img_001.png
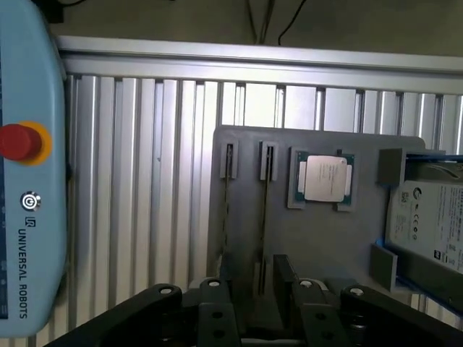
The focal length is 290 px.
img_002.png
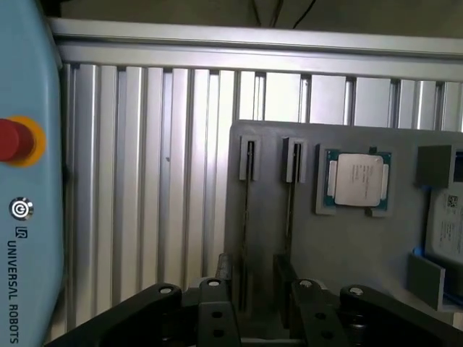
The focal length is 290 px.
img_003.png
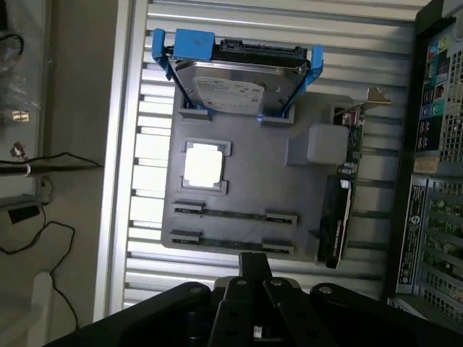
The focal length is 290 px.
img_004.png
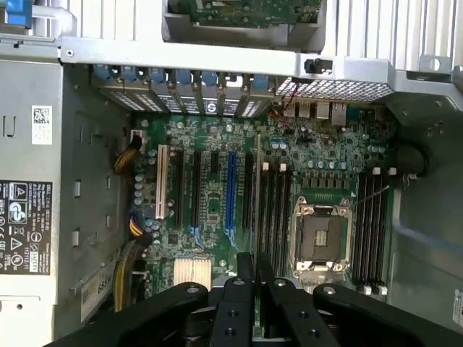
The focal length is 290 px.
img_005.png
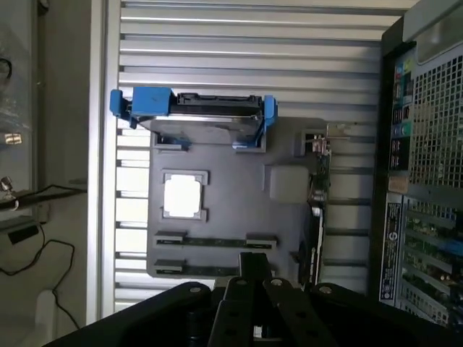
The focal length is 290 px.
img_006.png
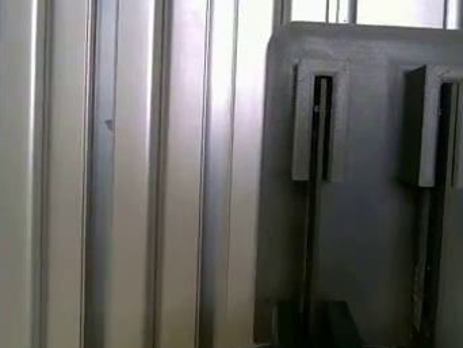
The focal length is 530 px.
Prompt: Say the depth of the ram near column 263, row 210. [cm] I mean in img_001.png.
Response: 27.4 cm.

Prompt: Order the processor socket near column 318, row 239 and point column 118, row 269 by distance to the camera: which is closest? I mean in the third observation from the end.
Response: Point column 118, row 269.

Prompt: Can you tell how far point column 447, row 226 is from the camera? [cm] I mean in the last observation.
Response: 17.1 cm.

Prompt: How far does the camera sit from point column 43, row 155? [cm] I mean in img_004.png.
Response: 19.2 cm.

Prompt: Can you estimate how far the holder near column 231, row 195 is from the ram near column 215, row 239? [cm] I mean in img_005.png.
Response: 5.9 cm.

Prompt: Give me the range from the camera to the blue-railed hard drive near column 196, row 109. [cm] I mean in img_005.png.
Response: 20.4 cm.

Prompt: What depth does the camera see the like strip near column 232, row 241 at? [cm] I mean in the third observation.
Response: 34.9 cm.

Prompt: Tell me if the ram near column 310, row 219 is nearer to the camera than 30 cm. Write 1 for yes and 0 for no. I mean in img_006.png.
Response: 1

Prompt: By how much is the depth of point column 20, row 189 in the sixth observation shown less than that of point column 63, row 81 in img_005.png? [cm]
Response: 99.0 cm.

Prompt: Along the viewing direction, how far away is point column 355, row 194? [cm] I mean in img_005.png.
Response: 35.9 cm.

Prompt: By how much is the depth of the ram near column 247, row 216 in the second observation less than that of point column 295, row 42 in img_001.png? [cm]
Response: 83.5 cm.

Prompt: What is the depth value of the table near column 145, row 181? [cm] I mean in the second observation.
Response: 25.2 cm.

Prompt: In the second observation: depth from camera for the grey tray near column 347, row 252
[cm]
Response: 24.6 cm.

